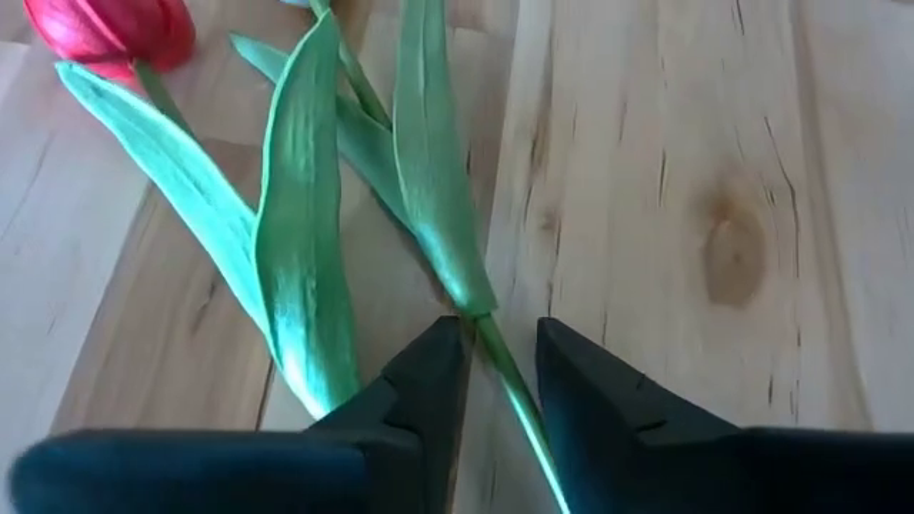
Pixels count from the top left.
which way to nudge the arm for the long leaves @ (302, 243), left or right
For the long leaves @ (302, 243), it's left.

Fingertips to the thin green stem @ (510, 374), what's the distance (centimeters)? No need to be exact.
Approximately 2 cm.

